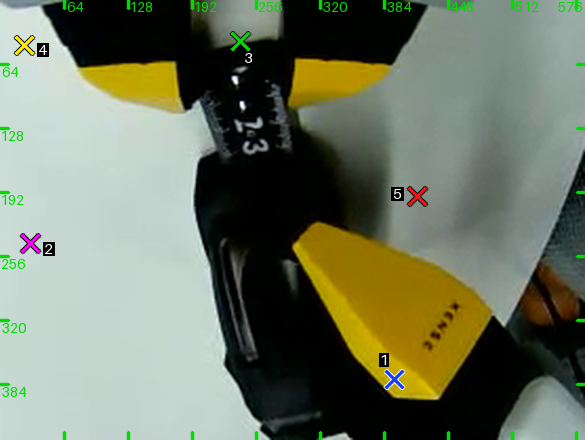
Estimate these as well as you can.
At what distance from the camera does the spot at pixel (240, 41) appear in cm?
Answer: 12.4cm
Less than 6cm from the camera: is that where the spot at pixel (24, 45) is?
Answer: no
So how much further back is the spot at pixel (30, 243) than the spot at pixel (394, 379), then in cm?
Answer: 6.3cm
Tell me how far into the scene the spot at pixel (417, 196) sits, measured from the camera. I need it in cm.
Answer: 18.9cm
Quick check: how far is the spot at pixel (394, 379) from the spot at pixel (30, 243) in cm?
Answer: 14.7cm
